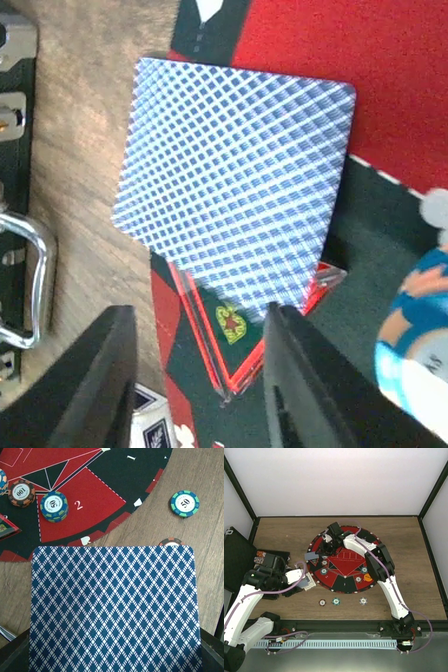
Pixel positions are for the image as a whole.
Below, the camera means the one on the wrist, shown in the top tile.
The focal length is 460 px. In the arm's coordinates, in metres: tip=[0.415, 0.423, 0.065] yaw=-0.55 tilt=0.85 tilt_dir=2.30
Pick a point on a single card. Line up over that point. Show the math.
Single card: pixel (235, 189)
Spot straight below the gripper: (288, 285)
Gap right in the image ~ -0.022 m
Gap up in the image ~ 0.021 m
Image right, in the arm's axes = (cos(yaw), sin(yaw)) = (cos(-0.55), sin(-0.55)) = (0.853, -0.523)
Image up, in the arm's axes = (-sin(yaw), cos(yaw)) = (0.523, 0.853)
Move = gap right * image right + gap up * image up = -0.022 * (0.853, -0.523) + 0.021 * (0.523, 0.853) = (-0.008, 0.029) m
New position = tip + move = (0.415, 0.423) + (-0.008, 0.029) = (0.407, 0.452) m
Distance to move = sqrt((-0.008)**2 + 0.029**2) = 0.030 m
Already lined up (within 0.02 m)? 0.030 >= 0.02, so no
